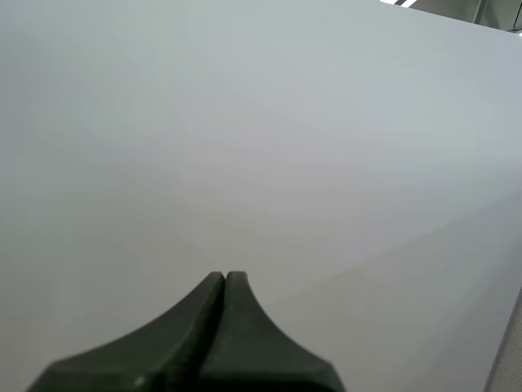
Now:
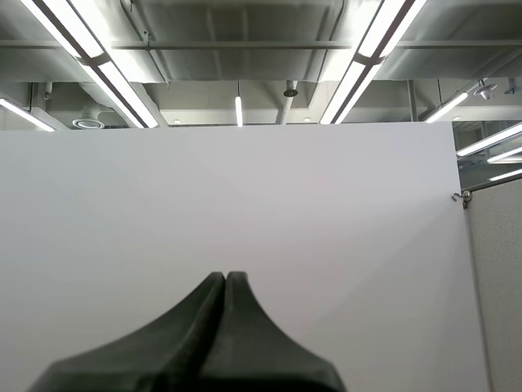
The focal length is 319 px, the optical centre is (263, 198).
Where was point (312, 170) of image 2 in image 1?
[372, 84]
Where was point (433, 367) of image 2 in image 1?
[431, 362]
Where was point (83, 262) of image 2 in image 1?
[15, 141]
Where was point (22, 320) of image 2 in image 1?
out of view
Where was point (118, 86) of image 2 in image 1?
out of view
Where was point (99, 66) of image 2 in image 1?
out of view
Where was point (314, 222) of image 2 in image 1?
[350, 162]
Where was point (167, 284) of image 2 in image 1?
[131, 198]
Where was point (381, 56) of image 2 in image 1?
out of view
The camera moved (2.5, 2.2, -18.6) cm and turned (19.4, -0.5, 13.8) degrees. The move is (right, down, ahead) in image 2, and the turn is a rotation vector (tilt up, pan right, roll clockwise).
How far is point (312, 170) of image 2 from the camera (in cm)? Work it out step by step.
Match in image 1: (372, 84)
Lens distortion: small
With the camera's turn undone = (372, 84) rotated by (-19.4, 0.5, -13.8) degrees = (352, 174)
Parallax in x = 352 - 312 = 40 px
Pixels from centre = 352 - 263 = 89 px
Depth = (focal length * move right - pixels from centre * move ahead) / parallax = (319 * 2.5 - 89 * (-18.6)) / 40 = (797.5 - (-1655.4)) / 40 = 2452.9 / 40 = 61.3 cm
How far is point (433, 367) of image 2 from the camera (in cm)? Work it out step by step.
Match in image 1: (431, 362)
Lens distortion: small
With the camera's turn undone = (431, 362) rotated by (-19.4, 0.5, -13.8) degrees = (537, 470)
Parallax in x = 537 - 433 = 104 px
Pixels from centre = 537 - 263 = 274 px
Depth = (focal length * move right - pixels from centre * move ahead) / parallax = (319 * 2.5 - 274 * (-18.6)) / 104 = (797.5 - (-5096.4)) / 104 = 5893.9 / 104 = 56.7 cm
